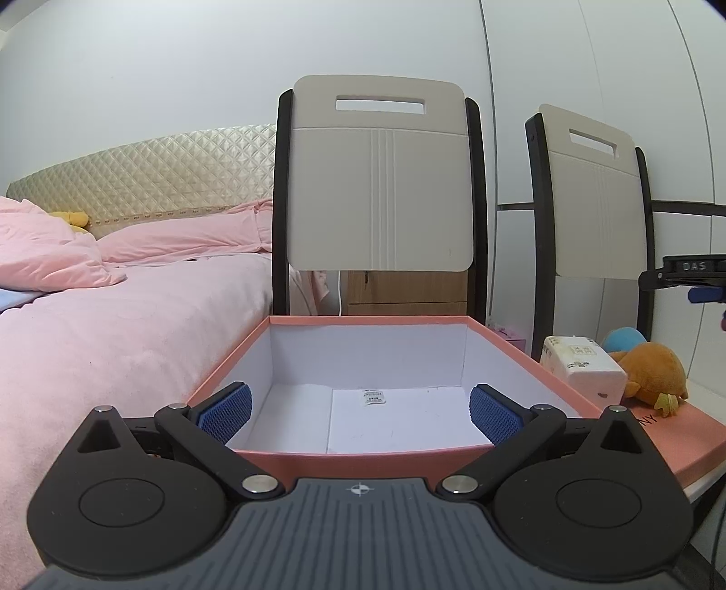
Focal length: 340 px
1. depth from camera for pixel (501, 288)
1.447 m
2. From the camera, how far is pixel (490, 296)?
1.512 m
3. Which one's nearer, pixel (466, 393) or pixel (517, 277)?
pixel (466, 393)
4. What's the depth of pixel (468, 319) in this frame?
0.495 m
